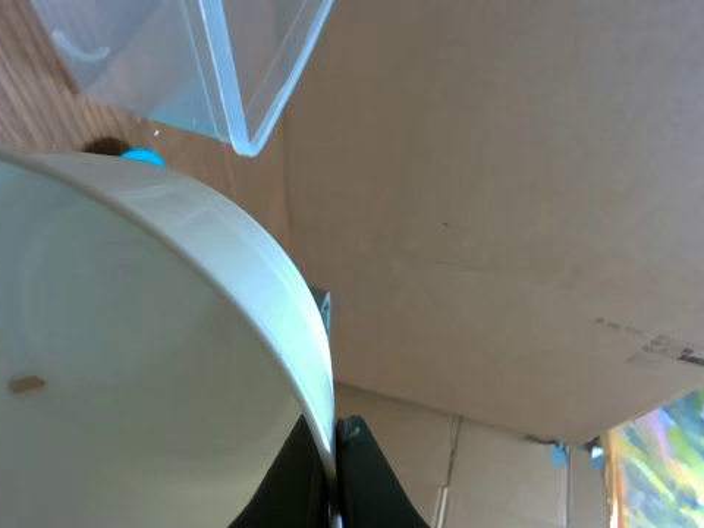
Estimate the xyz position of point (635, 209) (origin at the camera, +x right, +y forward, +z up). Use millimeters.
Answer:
(342, 587, 66)

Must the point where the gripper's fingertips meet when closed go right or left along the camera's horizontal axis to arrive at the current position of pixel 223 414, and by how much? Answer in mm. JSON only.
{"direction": "left", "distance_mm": 31}

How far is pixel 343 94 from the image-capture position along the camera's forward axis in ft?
1.84

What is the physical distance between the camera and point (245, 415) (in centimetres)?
13.0

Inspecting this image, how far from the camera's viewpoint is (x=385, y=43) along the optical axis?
496 mm

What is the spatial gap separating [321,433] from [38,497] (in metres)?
0.10

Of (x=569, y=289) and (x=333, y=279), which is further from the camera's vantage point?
(x=333, y=279)

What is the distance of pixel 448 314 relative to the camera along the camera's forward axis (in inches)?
35.51

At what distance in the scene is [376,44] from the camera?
1.639ft

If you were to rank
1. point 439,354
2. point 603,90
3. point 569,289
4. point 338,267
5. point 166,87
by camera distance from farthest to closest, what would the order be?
point 439,354 > point 338,267 > point 569,289 > point 603,90 > point 166,87

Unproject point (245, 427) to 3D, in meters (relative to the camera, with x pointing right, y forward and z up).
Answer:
(-0.029, 0.130, -0.045)

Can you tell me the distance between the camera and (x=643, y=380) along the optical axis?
0.91 meters

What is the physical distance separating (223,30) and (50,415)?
0.478 ft

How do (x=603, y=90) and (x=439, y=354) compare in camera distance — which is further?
(x=439, y=354)

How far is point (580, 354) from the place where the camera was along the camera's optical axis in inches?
35.25

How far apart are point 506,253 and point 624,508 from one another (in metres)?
0.95

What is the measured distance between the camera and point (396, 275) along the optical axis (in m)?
0.84

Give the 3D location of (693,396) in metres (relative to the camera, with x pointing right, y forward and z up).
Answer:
(0.968, 1.384, -0.378)

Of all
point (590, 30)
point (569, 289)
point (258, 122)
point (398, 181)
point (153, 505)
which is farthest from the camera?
point (569, 289)

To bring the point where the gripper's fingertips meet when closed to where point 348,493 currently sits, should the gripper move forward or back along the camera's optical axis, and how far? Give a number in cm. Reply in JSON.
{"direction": "back", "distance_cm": 3.2}

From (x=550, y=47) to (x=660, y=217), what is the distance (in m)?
0.27

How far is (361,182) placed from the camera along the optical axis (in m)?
0.67

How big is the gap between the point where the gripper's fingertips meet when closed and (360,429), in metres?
0.01

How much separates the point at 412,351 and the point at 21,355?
991 millimetres

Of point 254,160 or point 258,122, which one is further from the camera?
point 254,160

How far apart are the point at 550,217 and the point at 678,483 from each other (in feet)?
3.54

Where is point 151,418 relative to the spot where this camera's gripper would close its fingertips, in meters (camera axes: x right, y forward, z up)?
(-0.053, 0.040, -0.011)
